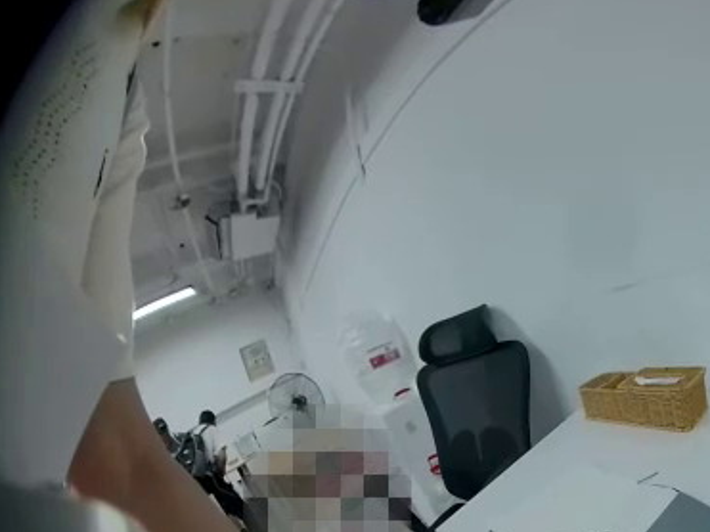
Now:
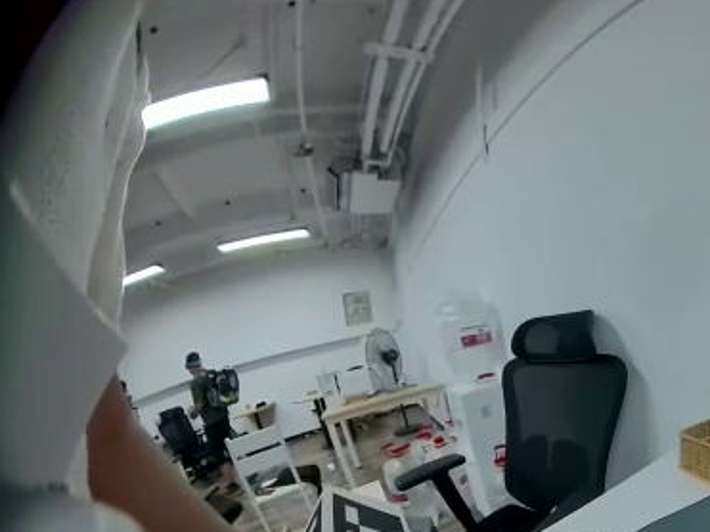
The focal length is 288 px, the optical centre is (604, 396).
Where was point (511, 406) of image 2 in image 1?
[433, 411]
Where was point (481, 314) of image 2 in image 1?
[384, 333]
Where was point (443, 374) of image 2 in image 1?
[358, 400]
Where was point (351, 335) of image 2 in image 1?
[256, 391]
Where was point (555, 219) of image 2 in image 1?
[438, 227]
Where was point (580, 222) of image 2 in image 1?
[461, 227]
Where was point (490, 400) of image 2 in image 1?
[412, 415]
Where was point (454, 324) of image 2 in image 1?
[360, 348]
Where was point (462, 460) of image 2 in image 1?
[398, 470]
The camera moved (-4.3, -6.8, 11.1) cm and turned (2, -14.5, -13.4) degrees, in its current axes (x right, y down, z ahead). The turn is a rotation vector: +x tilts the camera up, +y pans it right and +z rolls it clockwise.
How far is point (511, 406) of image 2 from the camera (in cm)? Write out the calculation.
Same point in image 1: (433, 411)
Lens distortion: too large to triangulate
Depth by eye ≈ 106.1 cm
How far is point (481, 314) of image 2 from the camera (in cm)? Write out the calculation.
Same point in image 1: (384, 333)
Lens distortion: too large to triangulate
Depth by eye ≈ 139.6 cm
